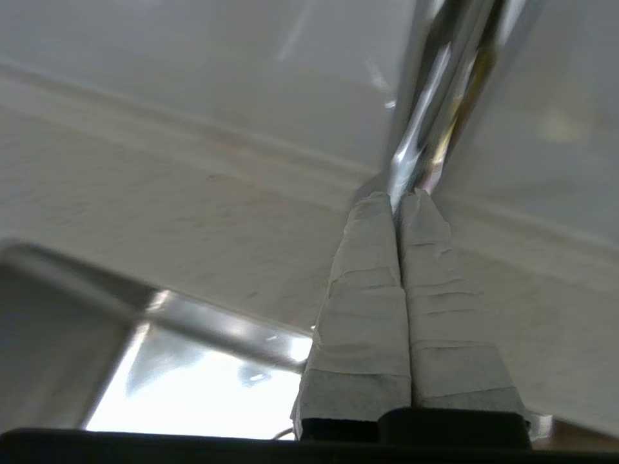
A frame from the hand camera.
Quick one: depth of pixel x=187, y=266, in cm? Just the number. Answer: 29.8
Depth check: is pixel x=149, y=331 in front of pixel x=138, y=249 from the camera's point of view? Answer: no
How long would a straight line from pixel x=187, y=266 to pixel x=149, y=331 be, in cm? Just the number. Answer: 23.1
